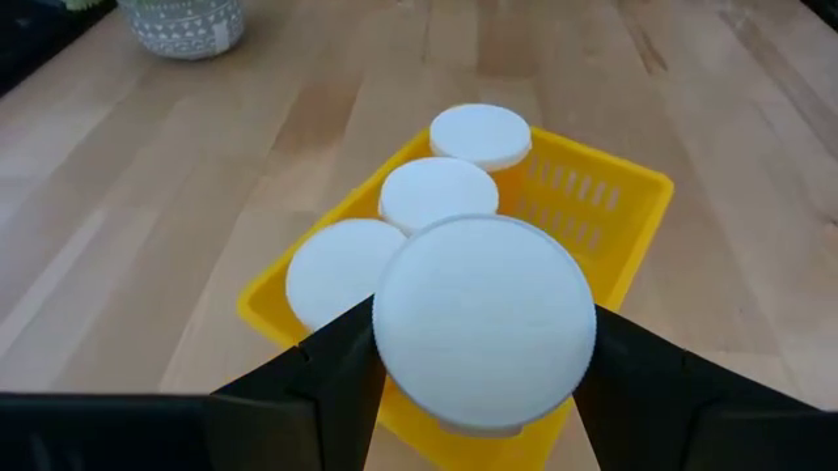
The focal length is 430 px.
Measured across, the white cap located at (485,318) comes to 4.3 centimeters.
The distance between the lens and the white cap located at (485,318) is 8.2 centimeters.
